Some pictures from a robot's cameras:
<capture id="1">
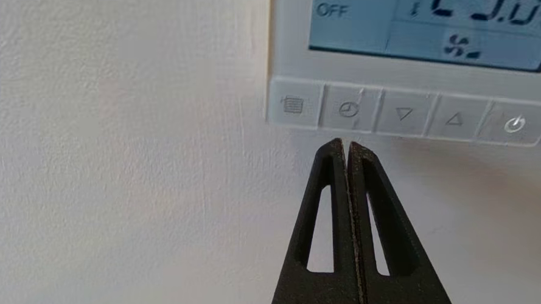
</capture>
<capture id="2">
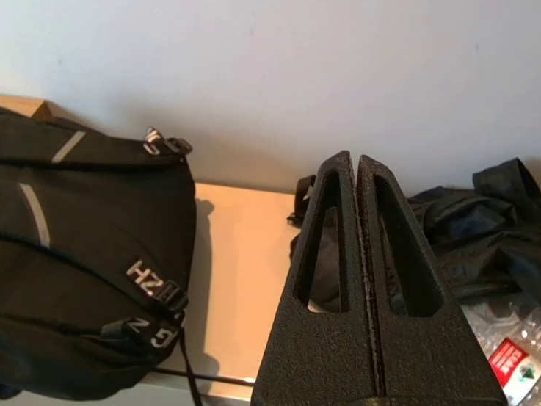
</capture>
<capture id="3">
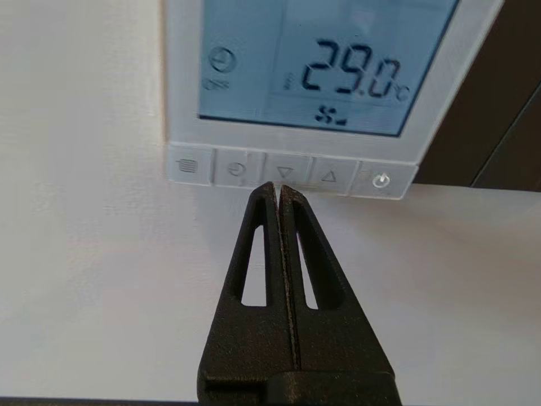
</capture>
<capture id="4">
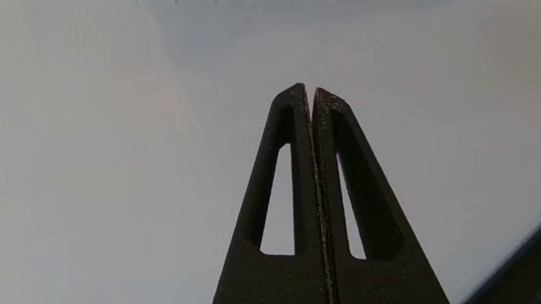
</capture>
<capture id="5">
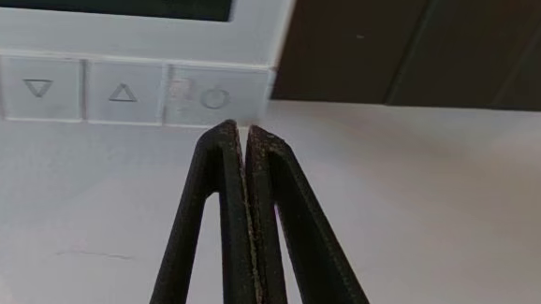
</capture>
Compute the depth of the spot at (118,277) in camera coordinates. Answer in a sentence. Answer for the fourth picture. The spot at (118,277) lies at roughly 0.385 meters from the camera.
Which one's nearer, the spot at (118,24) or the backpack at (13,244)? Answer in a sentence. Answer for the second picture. Of the backpack at (13,244) and the spot at (118,24), the one nearer the lens is the backpack at (13,244).
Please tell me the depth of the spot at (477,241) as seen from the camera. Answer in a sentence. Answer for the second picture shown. The image puts the spot at (477,241) at a depth of 0.610 meters.
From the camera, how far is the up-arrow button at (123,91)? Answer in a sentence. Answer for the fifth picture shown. Seen from the camera, the up-arrow button at (123,91) lies at a depth of 0.115 meters.
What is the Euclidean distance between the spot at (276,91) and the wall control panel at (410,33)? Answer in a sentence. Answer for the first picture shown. The real-world distance between the spot at (276,91) and the wall control panel at (410,33) is approximately 0.038 meters.
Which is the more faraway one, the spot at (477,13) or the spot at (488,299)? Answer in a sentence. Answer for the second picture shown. Seen from the camera, of the spot at (477,13) and the spot at (488,299) the further one is the spot at (488,299).
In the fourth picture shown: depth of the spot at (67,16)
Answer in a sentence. The distance from the camera to the spot at (67,16) is 0.212 meters.
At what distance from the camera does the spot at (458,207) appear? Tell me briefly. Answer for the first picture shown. The spot at (458,207) is at a depth of 0.155 meters.
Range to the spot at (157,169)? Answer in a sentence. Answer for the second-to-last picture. The camera sees the spot at (157,169) at a depth of 0.306 meters.
